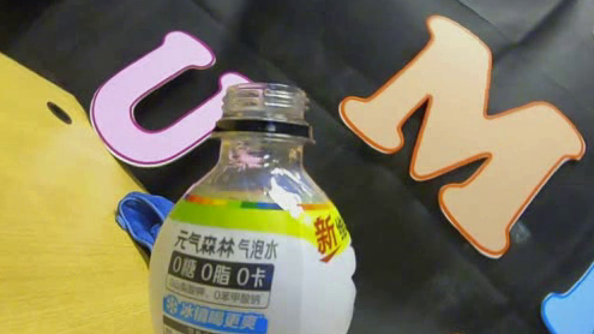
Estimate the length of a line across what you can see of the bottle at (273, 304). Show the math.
True size ≈ 5.7 cm
Edge pixels: (151, 304), (353, 304)
Size in the image = 353 − 151 = 202 px
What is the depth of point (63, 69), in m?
0.766
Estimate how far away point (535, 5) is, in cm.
54.2
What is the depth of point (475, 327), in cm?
50.6
